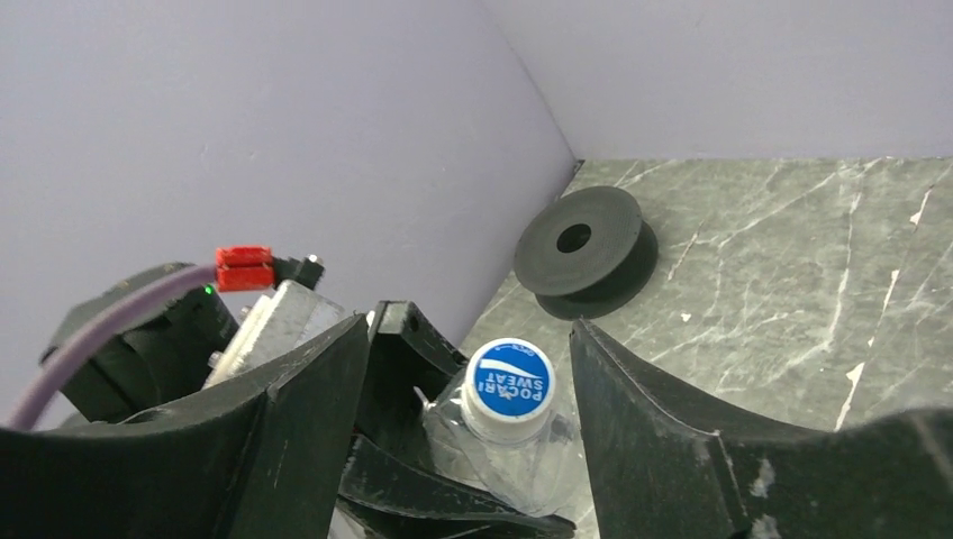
<question>If two balls were rolled at equal speed straight from the camera, one to the cap @ [510, 376] and one to the black round disc, which object would be hit first, the cap @ [510, 376] or the black round disc?
Options: the black round disc | the cap</question>
<answer>the cap</answer>
<question>Suppose a cable pulls the cap @ [510, 376] and the black round disc toward the lens at the same speed. Does the cap @ [510, 376] arrive first?
Options: no | yes</question>
<answer>yes</answer>
